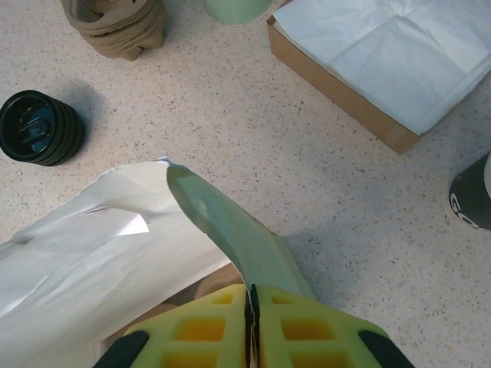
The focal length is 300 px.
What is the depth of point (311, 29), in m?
0.332
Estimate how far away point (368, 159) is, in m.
0.338
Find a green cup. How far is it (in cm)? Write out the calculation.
Location: (229, 11)
Endpoints: (207, 12), (263, 12)
Size in the image = 263 − 207 = 56 px
Real size ≈ 7.6 cm
Distance = focal length × real size ÷ size in the image = 300 × 7.6 ÷ 56 = 40.7 cm
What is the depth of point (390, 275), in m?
0.311
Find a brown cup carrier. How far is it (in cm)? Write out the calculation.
Location: (120, 28)
Endpoints: (77, 30), (163, 30)
Size in the image = 163 − 77 = 86 px
Real size ≈ 9.8 cm
Distance = focal length × real size ÷ size in the image = 300 × 9.8 ÷ 86 = 34.2 cm
